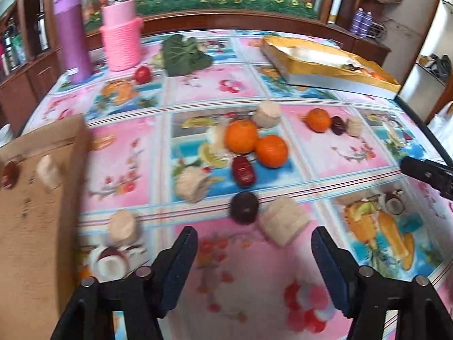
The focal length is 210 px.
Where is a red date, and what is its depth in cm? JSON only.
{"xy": [243, 171], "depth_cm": 18.1}
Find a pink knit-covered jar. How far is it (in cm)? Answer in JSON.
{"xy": [121, 39], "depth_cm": 26.4}
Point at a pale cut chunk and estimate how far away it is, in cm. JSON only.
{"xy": [283, 222], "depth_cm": 14.8}
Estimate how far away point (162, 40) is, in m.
0.398
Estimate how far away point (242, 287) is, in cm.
13.5
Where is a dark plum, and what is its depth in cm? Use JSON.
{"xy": [244, 208], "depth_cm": 15.7}
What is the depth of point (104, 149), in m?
0.194
